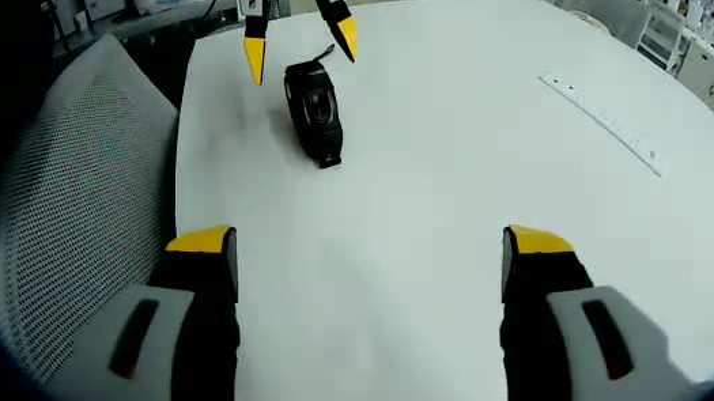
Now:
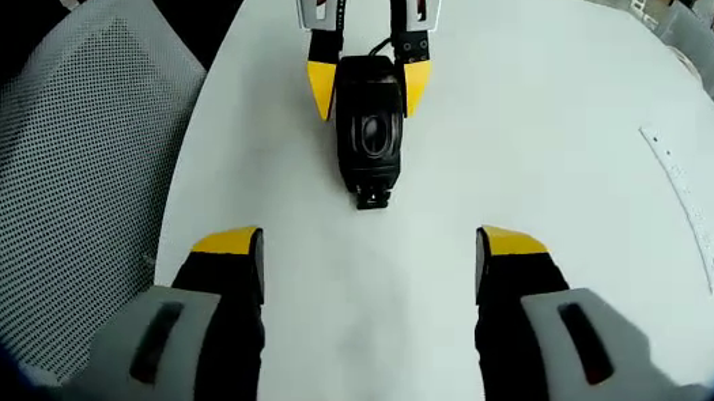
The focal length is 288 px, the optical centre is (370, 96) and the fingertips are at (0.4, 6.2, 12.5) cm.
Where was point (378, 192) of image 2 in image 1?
[331, 153]
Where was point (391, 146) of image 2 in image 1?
[331, 114]
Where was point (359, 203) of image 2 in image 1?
[320, 164]
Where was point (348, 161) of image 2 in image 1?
[307, 137]
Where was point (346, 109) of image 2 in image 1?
[295, 95]
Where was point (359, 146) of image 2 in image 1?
[311, 117]
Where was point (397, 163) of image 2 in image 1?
[339, 128]
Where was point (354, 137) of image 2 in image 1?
[306, 114]
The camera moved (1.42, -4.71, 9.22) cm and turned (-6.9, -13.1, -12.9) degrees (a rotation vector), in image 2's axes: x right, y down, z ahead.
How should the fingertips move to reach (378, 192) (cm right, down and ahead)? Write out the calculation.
Same point in image 1: (331, 153)
Lens distortion: small
With the camera's turn undone = (331, 153) rotated by (6.9, 13.1, 12.9) degrees = (389, 115)
Disparity in y = 115 - 192 = -77 px
Pixels from centre = 115 - 96 = 19 px
Depth = (focal length * move down - pixels from centre * move ahead) / disparity = (288 * (-4.71) - 19 * 9.22) / (-77) = (-1356.48 - 175.18) / (-77) = -1531.66 / (-77) = 19.9 cm
Right of the camera: about 0.5 cm
Down from the camera: about 7.0 cm
From the fingertips = (right, down, depth) - fingertips = (0.5, 7.0, 19.9) - (0.4, 6.2, 12.5) = (0.1, 0.8, 7.4) cm
If I closed now, would that point be between the fingertips? no
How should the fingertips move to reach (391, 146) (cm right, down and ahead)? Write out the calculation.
Same point in image 1: (331, 114)
Lens distortion: small
With the camera's turn undone = (331, 114) rotated by (6.9, 13.1, 12.9) degrees = (398, 78)
Disparity in y = 78 - 146 = -68 px
Pixels from centre = 78 - 96 = -18 px
Depth = (focal length * move down - pixels from centre * move ahead) / disparity = (288 * (-4.71) - (-18) * 9.22) / (-68) = (-1356.48 - (-165.96)) / (-68) = -1190.52 / (-68) = 17.5 cm
Right of the camera = (x - centre x) * depth / focal length = (391 - 370) * 17.5 / 288 = 1.3 cm
Down from the camera = (y - centre y) * depth / focal length = (146 - 96) * 17.5 / 288 = 3.0 cm
From the fingertips = (right, down, depth) - fingertips = (1.3, 3.0, 17.5) - (0.4, 6.2, 12.5) = (0.9, -3.2, 5.0) cm
If I closed now, would that point be between the fingertips? no
